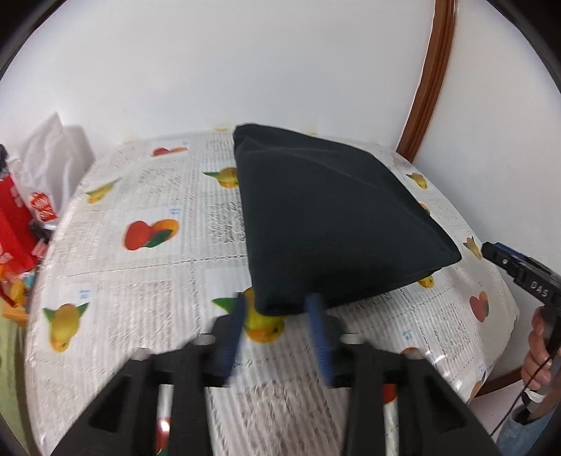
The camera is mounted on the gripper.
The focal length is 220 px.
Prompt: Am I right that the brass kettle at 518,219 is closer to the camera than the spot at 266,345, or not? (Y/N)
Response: Not in view.

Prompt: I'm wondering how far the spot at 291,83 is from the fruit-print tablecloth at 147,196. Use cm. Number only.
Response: 38.3

